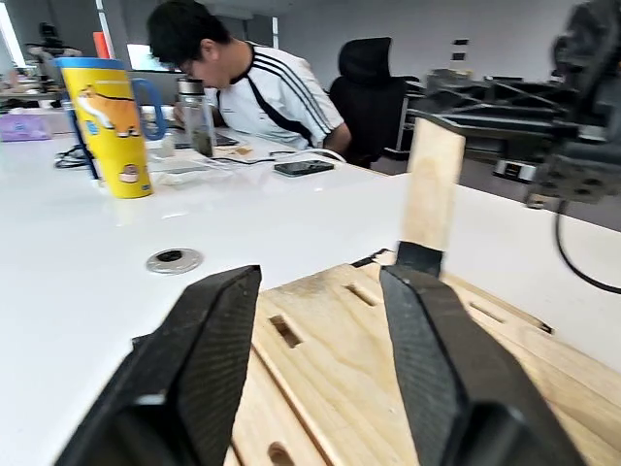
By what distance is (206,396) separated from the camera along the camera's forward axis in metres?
0.06

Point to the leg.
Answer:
[427,200]

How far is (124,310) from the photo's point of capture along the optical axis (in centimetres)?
26.8

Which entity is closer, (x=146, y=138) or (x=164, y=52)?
(x=146, y=138)

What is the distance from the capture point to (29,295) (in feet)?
0.92

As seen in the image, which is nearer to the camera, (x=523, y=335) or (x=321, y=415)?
(x=321, y=415)

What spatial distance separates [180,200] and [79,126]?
185mm

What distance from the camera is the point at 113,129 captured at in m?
0.46

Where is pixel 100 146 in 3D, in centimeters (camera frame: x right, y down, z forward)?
(-34.7, -17.4, 47.2)

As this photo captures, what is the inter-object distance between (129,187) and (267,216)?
0.26m

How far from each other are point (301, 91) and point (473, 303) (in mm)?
1017

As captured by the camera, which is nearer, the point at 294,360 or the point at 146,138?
the point at 294,360

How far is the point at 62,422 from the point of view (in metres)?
0.18

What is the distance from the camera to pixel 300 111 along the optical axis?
106.8cm

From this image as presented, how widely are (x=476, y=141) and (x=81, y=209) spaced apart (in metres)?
0.56

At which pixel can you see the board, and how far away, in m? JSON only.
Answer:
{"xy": [331, 388], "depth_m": 0.181}

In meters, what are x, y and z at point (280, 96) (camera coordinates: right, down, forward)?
(-0.130, -0.568, 1.058)

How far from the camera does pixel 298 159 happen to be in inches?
33.61

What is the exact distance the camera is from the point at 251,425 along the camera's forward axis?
0.16 m
